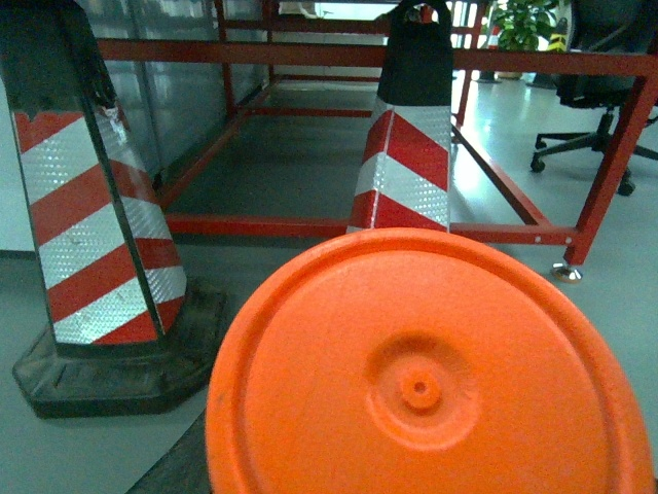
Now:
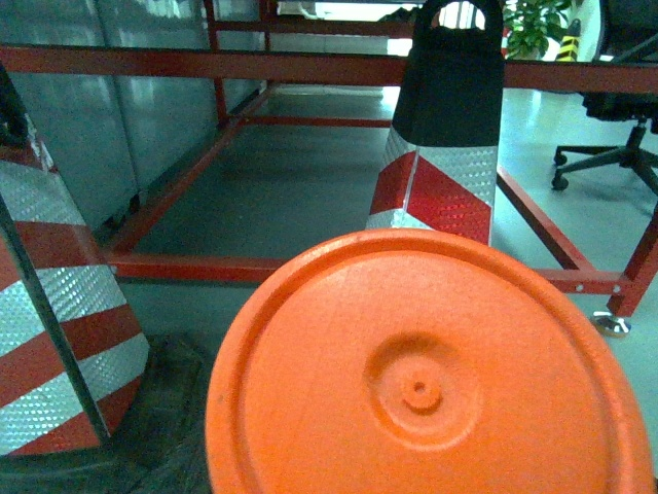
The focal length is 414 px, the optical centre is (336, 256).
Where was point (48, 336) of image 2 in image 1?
[126, 247]
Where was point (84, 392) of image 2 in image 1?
[149, 295]
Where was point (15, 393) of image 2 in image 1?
[99, 292]
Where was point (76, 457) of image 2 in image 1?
[140, 349]
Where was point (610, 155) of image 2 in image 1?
[582, 140]
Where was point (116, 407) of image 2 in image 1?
[169, 313]
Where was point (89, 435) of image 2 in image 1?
[150, 330]
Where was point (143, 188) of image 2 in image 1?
[165, 167]
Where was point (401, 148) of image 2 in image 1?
[382, 109]
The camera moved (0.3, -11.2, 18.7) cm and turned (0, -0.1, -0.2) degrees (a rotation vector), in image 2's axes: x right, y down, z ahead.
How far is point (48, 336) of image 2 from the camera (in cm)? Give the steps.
Same point in image 1: (126, 247)
Lens distortion: small
With the camera's turn undone = (126, 247) rotated by (0, 0.1, 0.2) degrees = (127, 246)
Disparity in y = 246 - 336 = -90 px
Pixels from centre = 246 - 256 = -10 px
Depth = (focal length * move down - pixels from centre * move ahead) / disparity = (414 * (-11.2) - (-10) * 18.7) / (-90) = (-4636.8 - (-187)) / (-90) = -4449.8 / (-90) = 49.4 cm
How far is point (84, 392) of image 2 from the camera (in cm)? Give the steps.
Same point in image 1: (149, 295)
Lens distortion: small
With the camera's turn undone = (149, 295) rotated by (0, 0.1, 0.2) degrees = (150, 294)
Disparity in y = 294 - 392 = -98 px
Pixels from centre = 294 - 256 = 38 px
Depth = (focal length * move down - pixels from centre * move ahead) / disparity = (414 * (-11.2) - 38 * 18.7) / (-98) = (-4636.8 - 710.6) / (-98) = -5347.4 / (-98) = 54.6 cm
